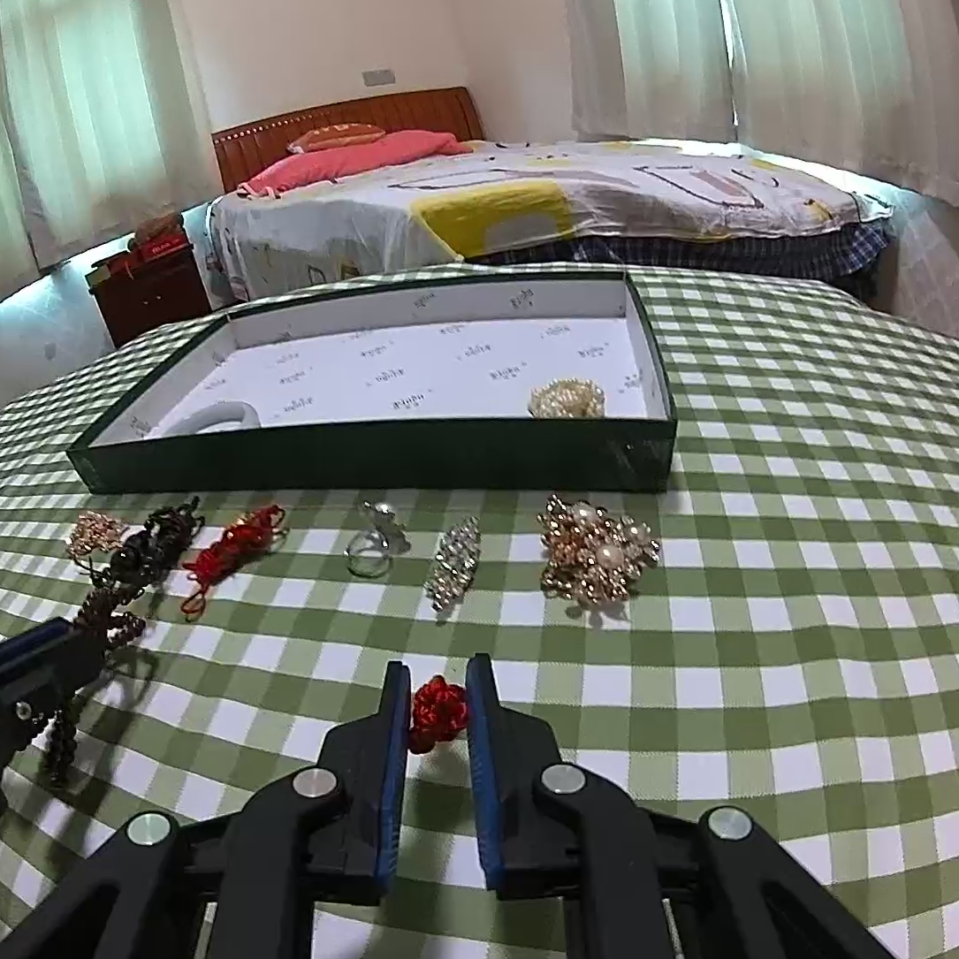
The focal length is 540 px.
### the depth at the bed at (542, 194)?
58.1 centimeters

### Compare the depth of the crystal clip at (453, 570) and the red knot at (440, 709); which is closer to the camera?
the red knot

### I'd like to know the width of the pearl brooch at (597, 559).
3.8 centimeters

